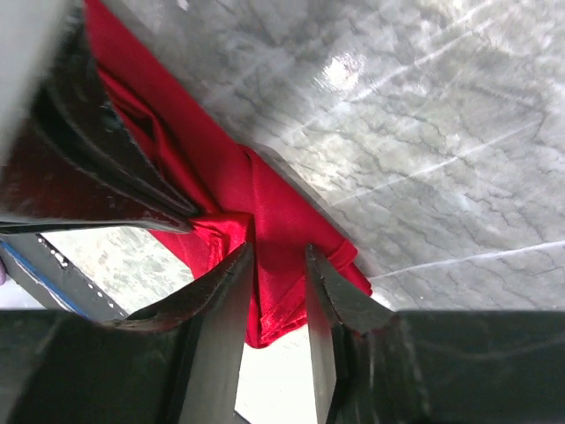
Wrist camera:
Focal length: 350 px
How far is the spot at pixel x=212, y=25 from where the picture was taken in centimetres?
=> roughly 13.3 centimetres
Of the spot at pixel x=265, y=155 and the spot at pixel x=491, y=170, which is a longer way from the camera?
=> the spot at pixel x=265, y=155
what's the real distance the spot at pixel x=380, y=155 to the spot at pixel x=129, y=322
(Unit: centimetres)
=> roughly 9.9 centimetres
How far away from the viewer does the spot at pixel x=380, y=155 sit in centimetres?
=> roughly 12.8 centimetres
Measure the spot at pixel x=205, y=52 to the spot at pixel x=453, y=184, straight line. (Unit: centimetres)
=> roughly 10.8 centimetres
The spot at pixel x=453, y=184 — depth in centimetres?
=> roughly 12.2 centimetres
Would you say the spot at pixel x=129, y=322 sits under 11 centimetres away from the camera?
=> yes
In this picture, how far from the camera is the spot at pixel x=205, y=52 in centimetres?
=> roughly 14.0 centimetres
